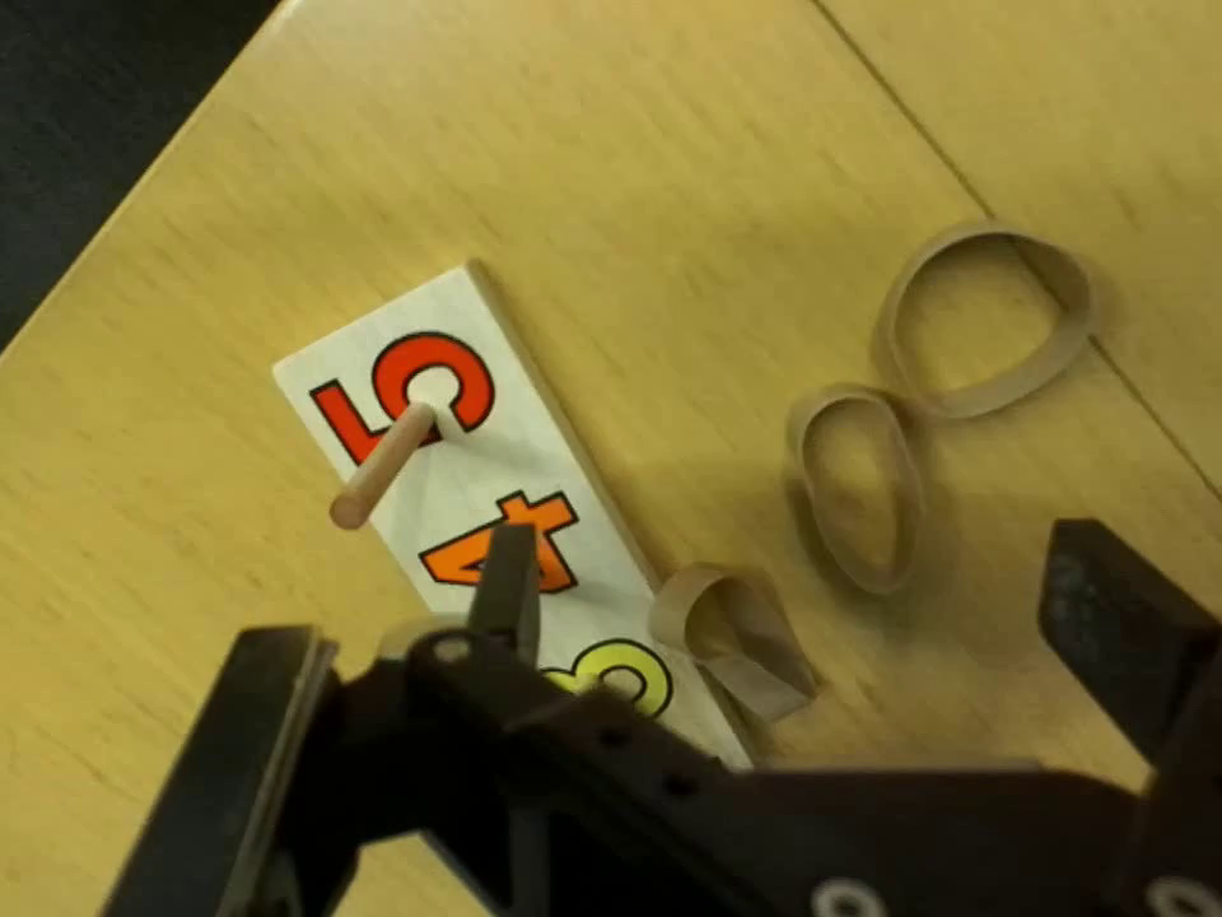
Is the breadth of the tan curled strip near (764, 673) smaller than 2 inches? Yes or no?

Yes.

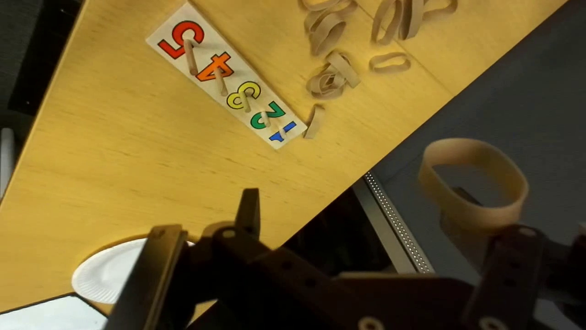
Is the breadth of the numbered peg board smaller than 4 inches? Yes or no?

Yes.

